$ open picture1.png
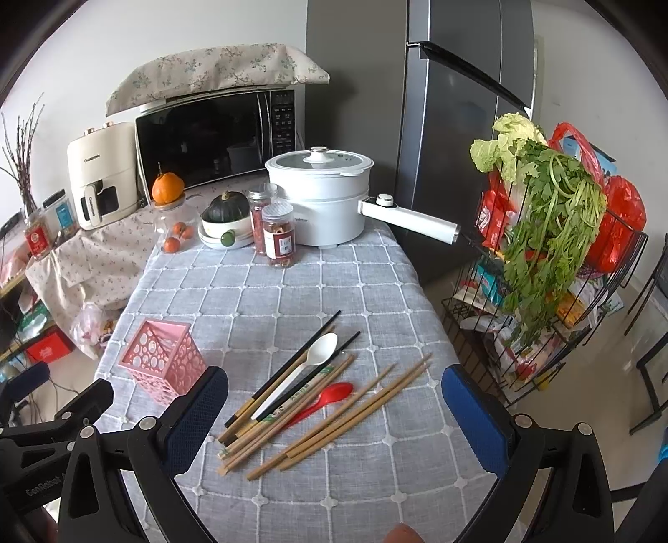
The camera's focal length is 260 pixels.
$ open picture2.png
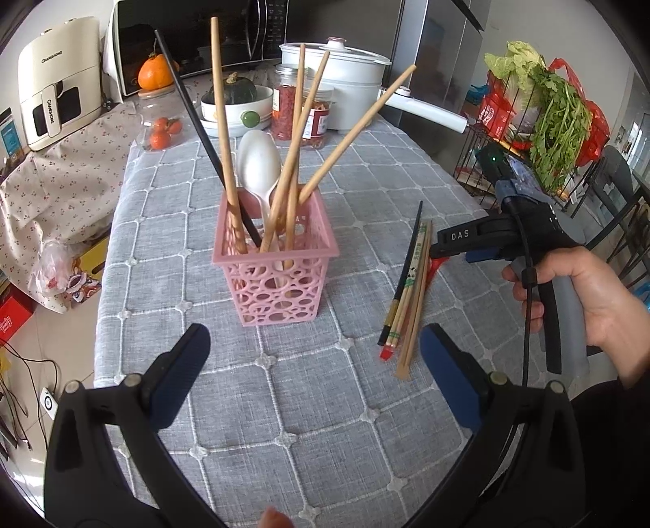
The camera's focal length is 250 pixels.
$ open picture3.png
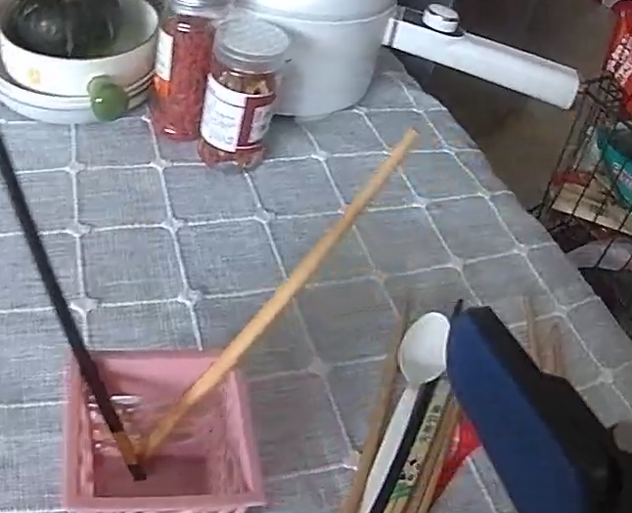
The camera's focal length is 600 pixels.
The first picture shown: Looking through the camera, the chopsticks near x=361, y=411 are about 11 in away.
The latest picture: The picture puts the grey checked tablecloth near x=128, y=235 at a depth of 17 in.
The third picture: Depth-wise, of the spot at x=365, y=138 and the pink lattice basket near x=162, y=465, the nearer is the pink lattice basket near x=162, y=465.
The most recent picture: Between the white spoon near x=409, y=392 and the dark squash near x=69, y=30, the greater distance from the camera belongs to the dark squash.
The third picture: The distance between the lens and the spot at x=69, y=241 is 16 in.
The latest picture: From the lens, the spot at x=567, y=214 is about 25 in away.
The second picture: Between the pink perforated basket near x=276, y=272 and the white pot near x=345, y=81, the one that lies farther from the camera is the white pot.
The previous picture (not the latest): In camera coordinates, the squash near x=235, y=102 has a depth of 15 in.
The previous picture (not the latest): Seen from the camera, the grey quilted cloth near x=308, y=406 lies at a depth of 7 in.
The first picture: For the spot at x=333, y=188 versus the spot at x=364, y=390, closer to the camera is the spot at x=364, y=390.
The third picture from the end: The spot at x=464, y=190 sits 29 in from the camera.
